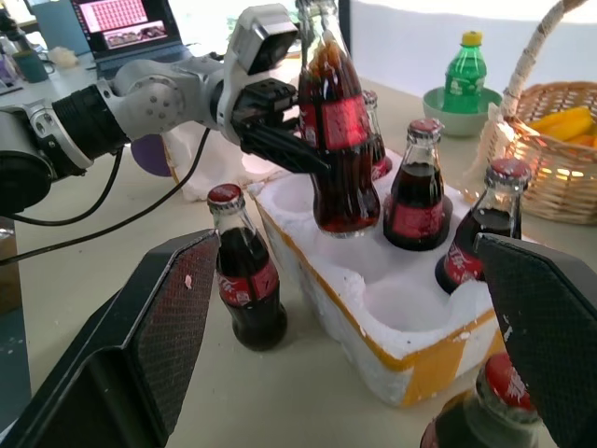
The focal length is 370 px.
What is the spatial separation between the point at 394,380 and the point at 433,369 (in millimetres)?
33

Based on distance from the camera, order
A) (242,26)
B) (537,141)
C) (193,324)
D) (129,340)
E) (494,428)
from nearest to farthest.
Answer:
(129,340)
(193,324)
(494,428)
(242,26)
(537,141)

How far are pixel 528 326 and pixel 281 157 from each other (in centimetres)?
23.1

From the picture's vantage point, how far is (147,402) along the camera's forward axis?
0.205 ft

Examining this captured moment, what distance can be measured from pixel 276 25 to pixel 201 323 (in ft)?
0.819

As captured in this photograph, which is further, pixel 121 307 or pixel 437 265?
pixel 437 265

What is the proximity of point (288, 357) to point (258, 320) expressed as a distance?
0.058m

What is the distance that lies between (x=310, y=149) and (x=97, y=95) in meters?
0.194

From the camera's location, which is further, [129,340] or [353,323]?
[353,323]

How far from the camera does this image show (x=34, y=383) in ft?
1.226

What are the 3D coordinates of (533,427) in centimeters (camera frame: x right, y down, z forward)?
(9.8, 8.4, 14.9)

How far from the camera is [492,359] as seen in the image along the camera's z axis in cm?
15.7

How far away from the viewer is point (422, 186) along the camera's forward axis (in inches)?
12.59

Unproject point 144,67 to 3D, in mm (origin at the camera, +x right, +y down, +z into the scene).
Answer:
(-132, -137, 322)

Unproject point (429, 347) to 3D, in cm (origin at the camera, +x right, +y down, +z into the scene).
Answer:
(9.1, 8.3, 24.5)

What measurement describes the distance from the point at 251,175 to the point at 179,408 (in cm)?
51.1

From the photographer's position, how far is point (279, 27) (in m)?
0.270

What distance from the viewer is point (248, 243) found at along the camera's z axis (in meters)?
0.293

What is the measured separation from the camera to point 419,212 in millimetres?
331

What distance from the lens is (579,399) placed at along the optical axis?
64 mm

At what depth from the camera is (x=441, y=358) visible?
0.854ft

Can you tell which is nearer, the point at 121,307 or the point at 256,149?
the point at 121,307

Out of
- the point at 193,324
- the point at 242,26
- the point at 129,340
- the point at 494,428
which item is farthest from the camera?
the point at 242,26
